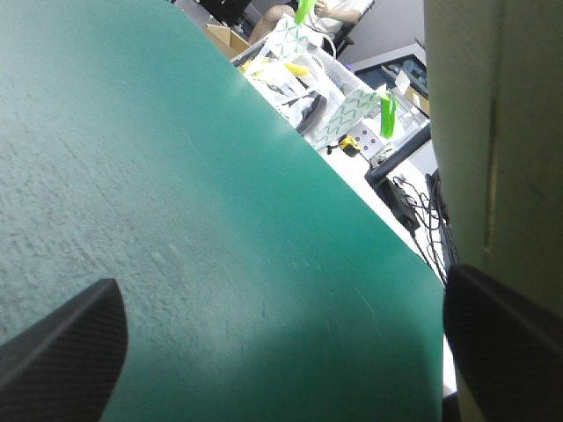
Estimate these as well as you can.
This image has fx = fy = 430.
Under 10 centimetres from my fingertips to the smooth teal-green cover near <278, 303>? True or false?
false
